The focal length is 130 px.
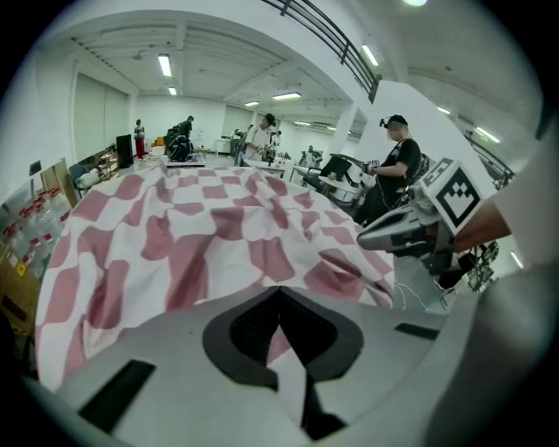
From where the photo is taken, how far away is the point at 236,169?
514 mm

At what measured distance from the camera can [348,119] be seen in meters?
2.328

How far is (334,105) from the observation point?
2815mm

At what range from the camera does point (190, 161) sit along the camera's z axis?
4.786ft

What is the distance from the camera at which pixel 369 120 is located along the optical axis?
101.91 inches

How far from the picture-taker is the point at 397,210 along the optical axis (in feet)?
0.612

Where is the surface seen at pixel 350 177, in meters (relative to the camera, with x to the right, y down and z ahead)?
(1.359, -0.849, 2.213)

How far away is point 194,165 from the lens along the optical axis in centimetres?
148.9

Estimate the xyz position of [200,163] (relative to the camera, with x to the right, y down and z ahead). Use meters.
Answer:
(-1.039, -0.795, 1.528)

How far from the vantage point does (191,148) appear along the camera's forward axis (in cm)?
141.9

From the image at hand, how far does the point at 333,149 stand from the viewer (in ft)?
9.132

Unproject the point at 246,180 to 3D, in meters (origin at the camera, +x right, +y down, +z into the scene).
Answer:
(-0.111, -0.151, 0.446)
